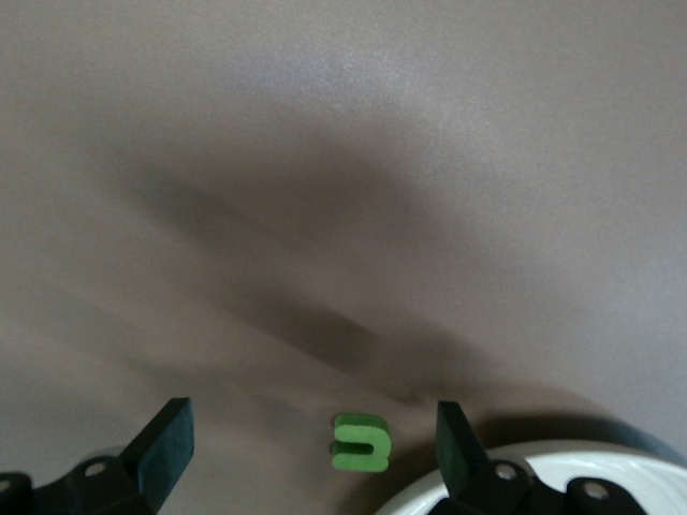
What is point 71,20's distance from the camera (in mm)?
135

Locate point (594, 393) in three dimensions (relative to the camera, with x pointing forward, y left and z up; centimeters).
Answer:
(17.4, -10.5, -5.7)

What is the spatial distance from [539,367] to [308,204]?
0.115 metres

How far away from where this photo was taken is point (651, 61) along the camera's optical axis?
0.453 feet

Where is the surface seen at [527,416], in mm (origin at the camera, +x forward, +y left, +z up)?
(177, -78, -68)

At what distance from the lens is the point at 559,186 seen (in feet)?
0.492

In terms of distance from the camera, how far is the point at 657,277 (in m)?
0.160

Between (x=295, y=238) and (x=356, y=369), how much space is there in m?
0.060

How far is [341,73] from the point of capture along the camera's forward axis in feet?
0.457

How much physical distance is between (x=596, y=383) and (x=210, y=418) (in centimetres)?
16.4

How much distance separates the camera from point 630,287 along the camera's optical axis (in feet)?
0.528

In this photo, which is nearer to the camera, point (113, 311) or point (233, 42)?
point (233, 42)

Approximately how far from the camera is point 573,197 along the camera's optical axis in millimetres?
151

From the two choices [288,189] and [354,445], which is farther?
[354,445]

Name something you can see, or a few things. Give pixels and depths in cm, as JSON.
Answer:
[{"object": "beige plate", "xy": [558, 472], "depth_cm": 17.8}]

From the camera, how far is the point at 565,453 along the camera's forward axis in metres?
0.152

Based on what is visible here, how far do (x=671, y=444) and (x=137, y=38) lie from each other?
26.6 centimetres
